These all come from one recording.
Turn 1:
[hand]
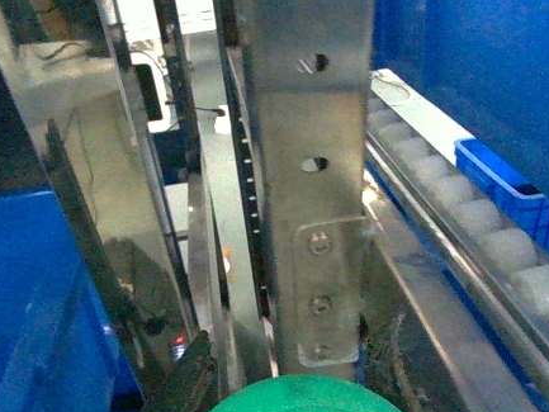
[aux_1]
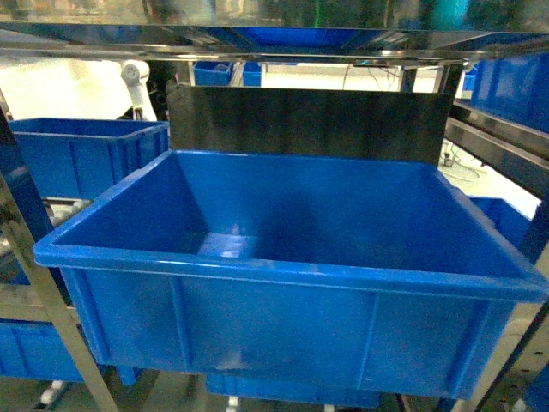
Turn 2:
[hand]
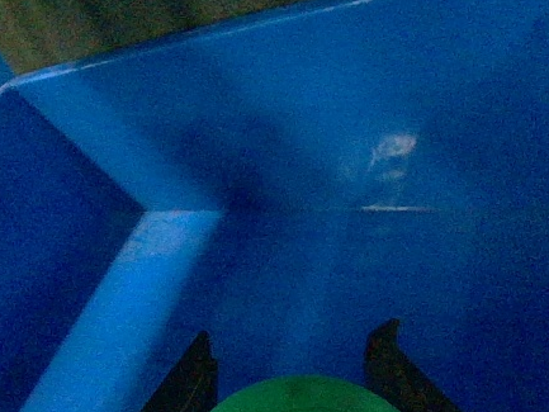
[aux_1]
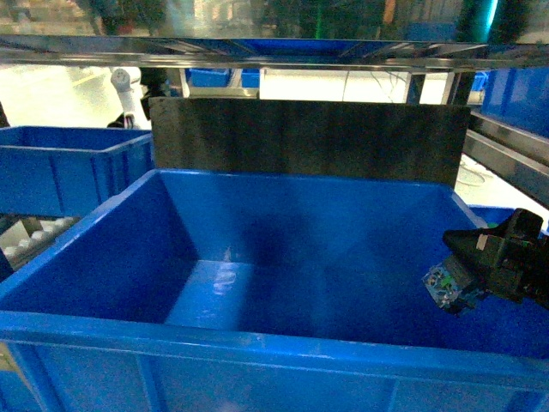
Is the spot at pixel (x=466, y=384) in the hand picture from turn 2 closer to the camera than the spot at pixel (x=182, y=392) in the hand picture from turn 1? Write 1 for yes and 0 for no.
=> 0
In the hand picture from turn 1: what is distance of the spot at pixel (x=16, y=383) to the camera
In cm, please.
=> ~25.7 cm
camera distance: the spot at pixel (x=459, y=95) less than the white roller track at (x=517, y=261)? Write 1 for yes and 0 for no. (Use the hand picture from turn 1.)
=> 0
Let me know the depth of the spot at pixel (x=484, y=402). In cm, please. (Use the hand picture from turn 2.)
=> ~27.3 cm
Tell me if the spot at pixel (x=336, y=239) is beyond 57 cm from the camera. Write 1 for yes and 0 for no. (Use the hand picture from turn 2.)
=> 0
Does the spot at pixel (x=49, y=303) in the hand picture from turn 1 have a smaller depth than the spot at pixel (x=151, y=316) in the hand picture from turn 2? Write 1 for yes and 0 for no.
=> 1
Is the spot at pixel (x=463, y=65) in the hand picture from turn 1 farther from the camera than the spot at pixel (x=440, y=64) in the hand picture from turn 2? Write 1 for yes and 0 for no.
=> 1
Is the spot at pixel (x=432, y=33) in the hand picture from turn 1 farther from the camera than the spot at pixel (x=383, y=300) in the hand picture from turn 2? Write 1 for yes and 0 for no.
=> 1
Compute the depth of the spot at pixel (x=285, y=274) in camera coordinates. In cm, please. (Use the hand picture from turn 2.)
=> ~38.7 cm
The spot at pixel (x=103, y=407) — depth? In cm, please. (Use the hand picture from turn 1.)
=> ~35.2 cm
